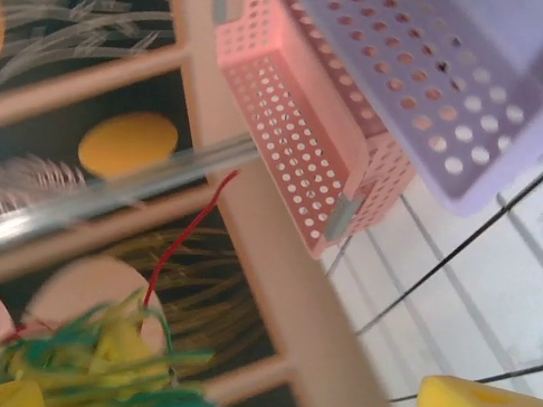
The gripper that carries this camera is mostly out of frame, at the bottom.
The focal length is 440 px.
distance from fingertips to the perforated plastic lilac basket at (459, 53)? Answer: 25.2 centimeters away.
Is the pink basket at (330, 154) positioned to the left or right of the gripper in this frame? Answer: It's right for the pink basket at (330, 154).
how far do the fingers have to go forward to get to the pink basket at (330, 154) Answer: About 42.0 centimeters.
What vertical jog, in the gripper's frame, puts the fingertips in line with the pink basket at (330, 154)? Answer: It's 6.7 centimeters down in the gripper's frame.
